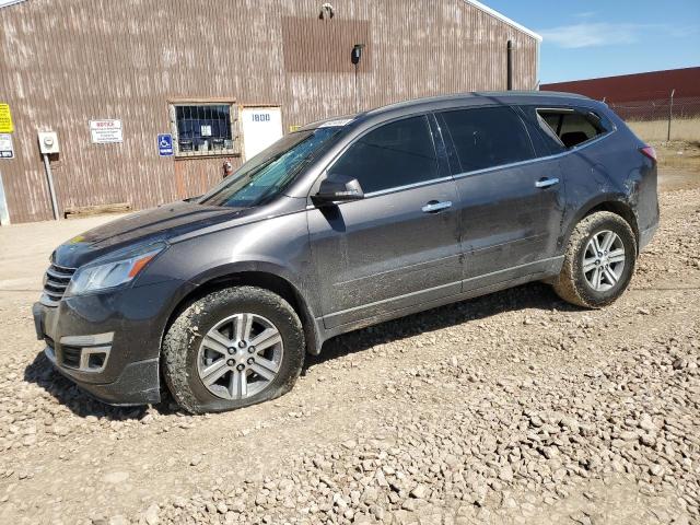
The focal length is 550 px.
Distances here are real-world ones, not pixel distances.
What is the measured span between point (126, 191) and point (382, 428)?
12.1m

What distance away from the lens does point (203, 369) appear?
3.18 metres

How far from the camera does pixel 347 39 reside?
15.4m

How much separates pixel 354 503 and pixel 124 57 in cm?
1300

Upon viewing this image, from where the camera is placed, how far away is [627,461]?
8.23ft

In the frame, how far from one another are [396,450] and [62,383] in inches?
94.8

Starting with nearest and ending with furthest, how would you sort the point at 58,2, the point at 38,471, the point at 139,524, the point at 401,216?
the point at 139,524 < the point at 38,471 < the point at 401,216 < the point at 58,2

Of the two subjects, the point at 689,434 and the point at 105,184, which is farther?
the point at 105,184

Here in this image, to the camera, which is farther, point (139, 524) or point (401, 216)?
point (401, 216)

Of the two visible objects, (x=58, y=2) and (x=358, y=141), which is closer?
(x=358, y=141)

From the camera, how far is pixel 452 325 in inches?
173

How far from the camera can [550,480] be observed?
7.96ft

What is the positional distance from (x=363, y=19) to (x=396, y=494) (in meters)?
15.2

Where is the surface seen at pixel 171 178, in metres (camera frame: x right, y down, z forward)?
(-4.49, -2.10, 13.89)

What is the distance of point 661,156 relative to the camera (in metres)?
18.5

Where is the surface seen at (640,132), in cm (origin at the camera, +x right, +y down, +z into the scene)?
(1366, -610, 2602)

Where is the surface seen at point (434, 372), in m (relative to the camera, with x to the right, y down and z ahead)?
(0.56, 0.72, 3.62)

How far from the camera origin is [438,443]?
2787 millimetres

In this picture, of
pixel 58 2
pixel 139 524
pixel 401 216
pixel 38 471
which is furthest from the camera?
pixel 58 2

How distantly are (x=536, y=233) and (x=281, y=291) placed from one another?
6.51ft

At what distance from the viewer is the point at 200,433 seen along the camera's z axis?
121 inches

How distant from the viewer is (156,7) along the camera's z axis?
12.9 meters

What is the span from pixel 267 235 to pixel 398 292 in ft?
3.22
